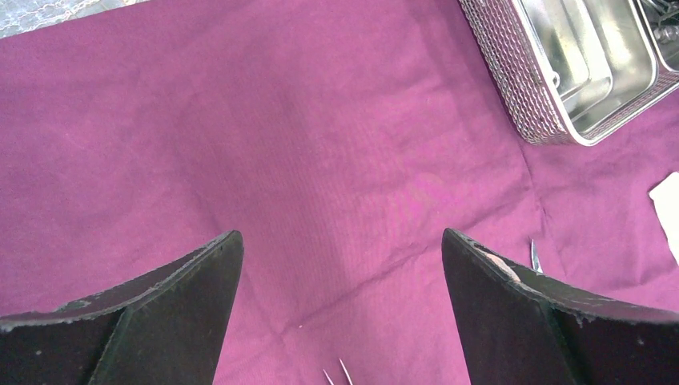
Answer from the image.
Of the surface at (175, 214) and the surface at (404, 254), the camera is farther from the surface at (404, 254).
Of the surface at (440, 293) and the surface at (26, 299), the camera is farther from the surface at (440, 293).
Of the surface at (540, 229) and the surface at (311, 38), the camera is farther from the surface at (540, 229).
